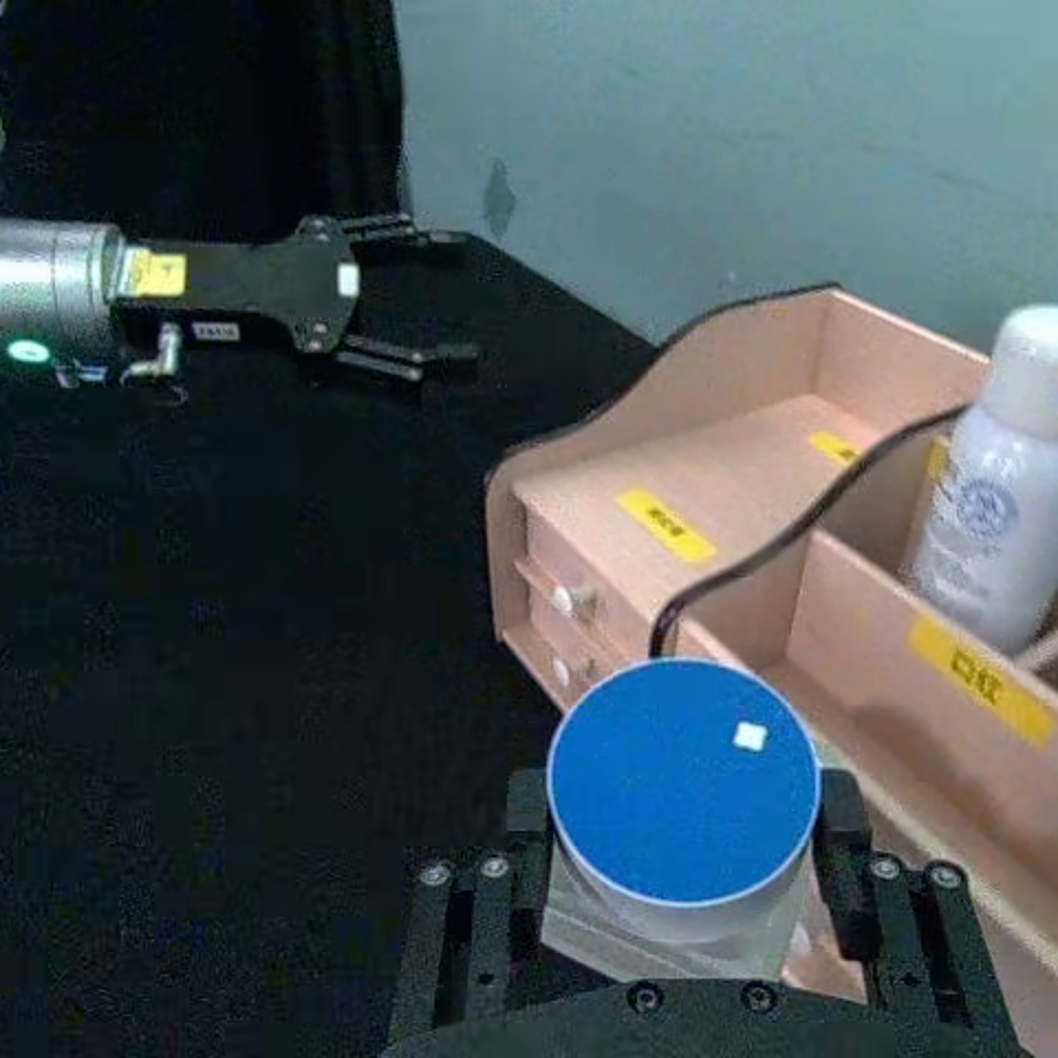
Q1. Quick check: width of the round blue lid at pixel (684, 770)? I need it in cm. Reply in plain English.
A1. The width across the round blue lid at pixel (684, 770) works out to 4.6 cm.

